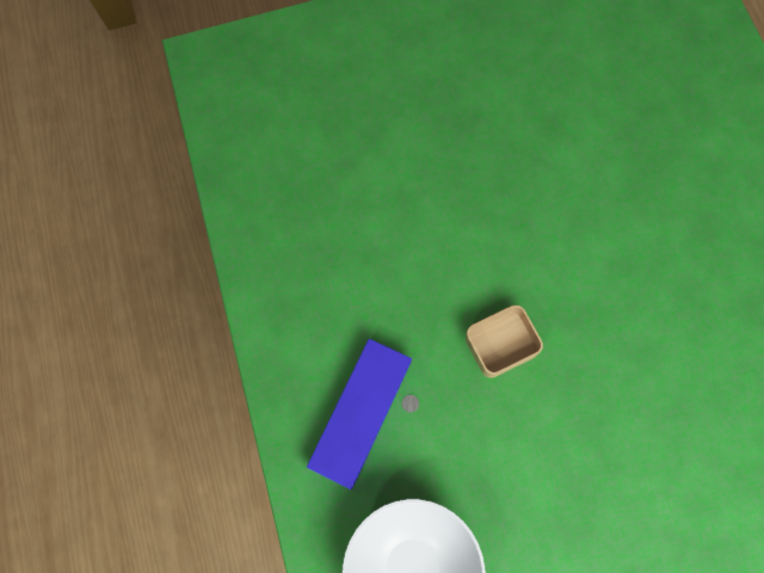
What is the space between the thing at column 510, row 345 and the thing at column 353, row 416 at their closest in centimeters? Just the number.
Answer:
7.7
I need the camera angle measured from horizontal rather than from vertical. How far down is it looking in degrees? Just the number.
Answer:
74
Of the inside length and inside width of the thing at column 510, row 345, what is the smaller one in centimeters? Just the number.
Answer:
6.5
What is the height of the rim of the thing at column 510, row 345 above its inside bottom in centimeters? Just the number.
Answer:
2.9
